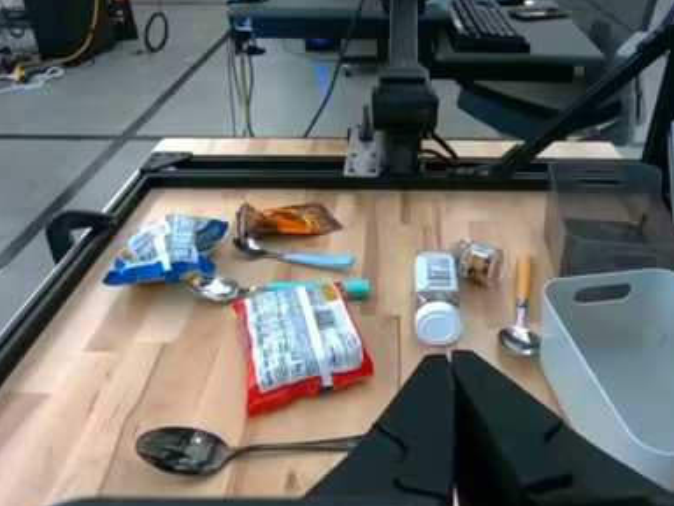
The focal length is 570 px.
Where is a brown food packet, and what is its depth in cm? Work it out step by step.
Position in the image: (306, 218)
Edges: (237, 218), (334, 218)
Size in the image = 334 - 237 = 97 px
Actual size: about 12.3 cm
Depth = focal length * actual size / size in the image = 570 * 12.3 / 97 = 72.3 cm
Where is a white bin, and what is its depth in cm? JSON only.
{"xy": [660, 401], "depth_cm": 49.1}
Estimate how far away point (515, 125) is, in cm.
193.8
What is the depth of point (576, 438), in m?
0.071
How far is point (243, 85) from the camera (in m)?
1.356
